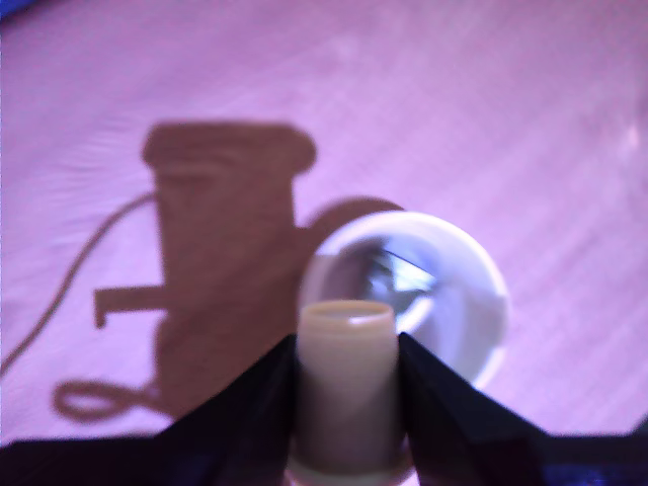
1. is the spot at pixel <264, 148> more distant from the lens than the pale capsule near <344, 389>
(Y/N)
Y
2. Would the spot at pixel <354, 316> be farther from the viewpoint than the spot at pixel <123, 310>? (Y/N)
N
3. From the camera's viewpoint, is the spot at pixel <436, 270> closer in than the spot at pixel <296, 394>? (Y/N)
N
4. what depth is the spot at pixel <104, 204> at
It's 25.4 cm away.
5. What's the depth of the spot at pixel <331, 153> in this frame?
Its depth is about 27.2 cm.
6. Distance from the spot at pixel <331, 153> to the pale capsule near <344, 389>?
The distance is about 19.0 cm.
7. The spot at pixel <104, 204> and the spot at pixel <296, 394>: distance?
Estimated: 19.1 cm.
